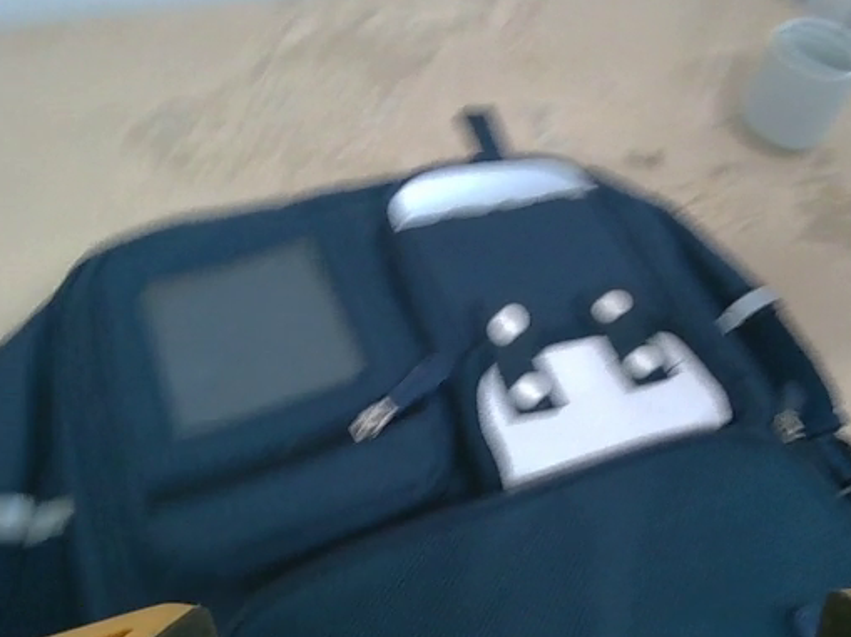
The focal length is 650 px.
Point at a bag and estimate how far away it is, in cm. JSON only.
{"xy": [502, 480], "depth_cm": 25.6}
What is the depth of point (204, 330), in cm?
28.2
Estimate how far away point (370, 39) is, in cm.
52.4
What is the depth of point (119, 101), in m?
0.438
